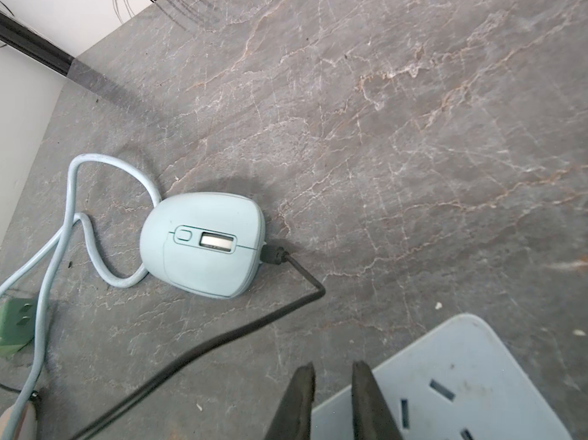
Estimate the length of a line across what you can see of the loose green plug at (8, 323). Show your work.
True size ≈ 5.7 cm
Opposite edges: (6, 356), (11, 297)
Size in pixels = sqrt((11 - 6)^2 + (356 - 297)^2) = 59 px
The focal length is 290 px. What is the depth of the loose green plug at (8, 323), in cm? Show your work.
Depth = focal length * true size / size in pixels = 290 * 5.7 / 59 = 28.0 cm
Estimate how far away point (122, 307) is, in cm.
23.5
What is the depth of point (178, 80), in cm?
29.7
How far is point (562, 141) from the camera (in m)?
0.118
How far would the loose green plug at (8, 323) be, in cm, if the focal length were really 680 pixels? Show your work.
Depth = focal length * true size / size in pixels = 680 * 5.7 / 59 = 65.7 cm
